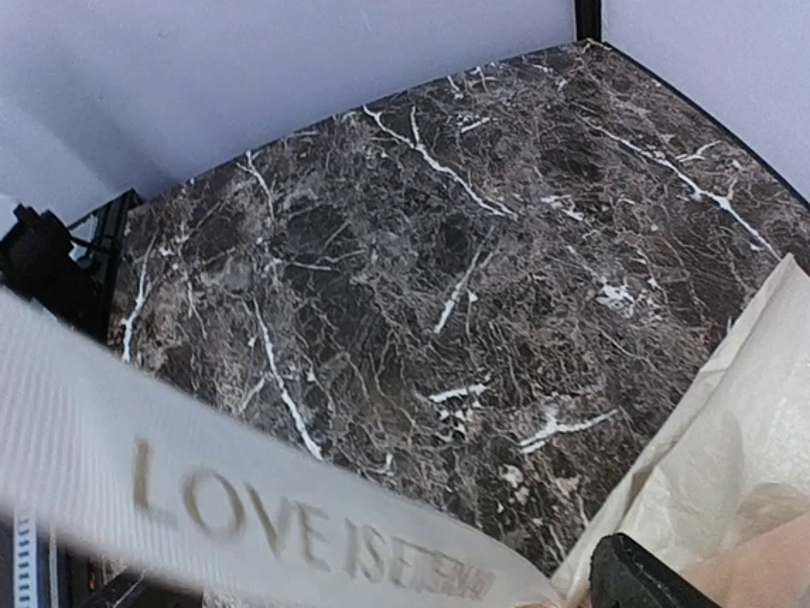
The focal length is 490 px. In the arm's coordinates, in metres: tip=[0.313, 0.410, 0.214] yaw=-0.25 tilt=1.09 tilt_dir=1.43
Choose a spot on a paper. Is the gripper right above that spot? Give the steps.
Paper: pixel (747, 450)
Going straight down, the gripper lands at: (469, 605)
Offset right in the image ≈ 0.134 m
Offset up in the image ≈ 0.039 m
Image right, in the arm's axes = (cos(yaw), sin(yaw)) = (cos(-0.25), sin(-0.25)) = (0.969, -0.247)
Image up, in the arm's axes = (-sin(yaw), cos(yaw)) = (0.247, 0.969)
Move = offset right × image right + offset up × image up = 0.134 × (0.969, -0.247) + 0.039 × (0.247, 0.969) = (0.139, 0.005) m
Target = tip + move = (0.313, 0.410) + (0.139, 0.005) = (0.452, 0.415) m
Distance to move = √(0.139² + 0.005²) = 0.139 m
Lined up (within 0.02 m)? 0.139 ≥ 0.02, so no
